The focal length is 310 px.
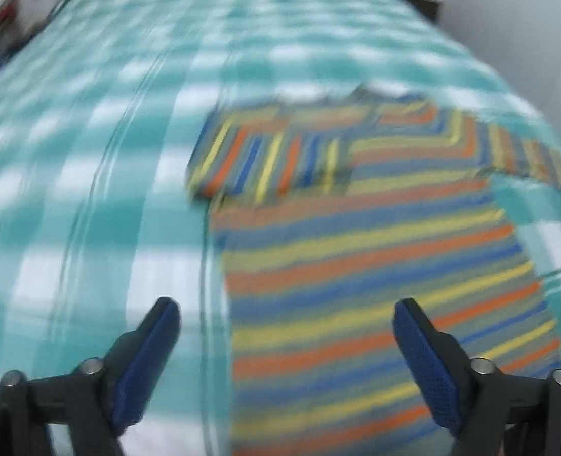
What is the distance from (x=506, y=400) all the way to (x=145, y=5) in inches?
59.24

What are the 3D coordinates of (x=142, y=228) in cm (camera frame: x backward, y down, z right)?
(-32.7, 0.1, -15.6)

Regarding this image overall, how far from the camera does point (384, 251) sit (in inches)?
11.91

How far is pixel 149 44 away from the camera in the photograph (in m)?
0.67

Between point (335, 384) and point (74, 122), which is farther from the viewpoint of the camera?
point (74, 122)

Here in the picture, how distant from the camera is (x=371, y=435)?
0.21 m

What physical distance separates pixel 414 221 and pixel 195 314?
25.0cm

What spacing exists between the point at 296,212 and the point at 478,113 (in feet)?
1.41

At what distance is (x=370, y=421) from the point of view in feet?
0.70

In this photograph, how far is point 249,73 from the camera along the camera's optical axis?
528mm

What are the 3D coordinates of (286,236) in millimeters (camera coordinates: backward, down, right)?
(-317, 9, 6)

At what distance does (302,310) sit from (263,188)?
15.2cm

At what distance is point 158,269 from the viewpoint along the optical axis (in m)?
0.30

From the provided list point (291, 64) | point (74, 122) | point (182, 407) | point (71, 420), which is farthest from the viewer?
point (291, 64)

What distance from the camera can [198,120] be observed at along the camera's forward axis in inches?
17.39

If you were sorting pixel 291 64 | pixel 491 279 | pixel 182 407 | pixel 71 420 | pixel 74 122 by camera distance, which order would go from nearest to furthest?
pixel 71 420, pixel 182 407, pixel 491 279, pixel 74 122, pixel 291 64

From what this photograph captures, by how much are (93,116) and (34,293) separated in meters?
0.35

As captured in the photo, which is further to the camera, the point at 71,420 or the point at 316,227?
the point at 316,227

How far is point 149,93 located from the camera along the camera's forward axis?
1.635 feet

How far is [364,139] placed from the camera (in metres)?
0.42

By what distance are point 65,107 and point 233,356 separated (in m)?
0.60

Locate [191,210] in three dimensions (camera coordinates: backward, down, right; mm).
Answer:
(-343, -20, -101)

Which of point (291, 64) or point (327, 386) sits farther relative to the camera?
point (291, 64)
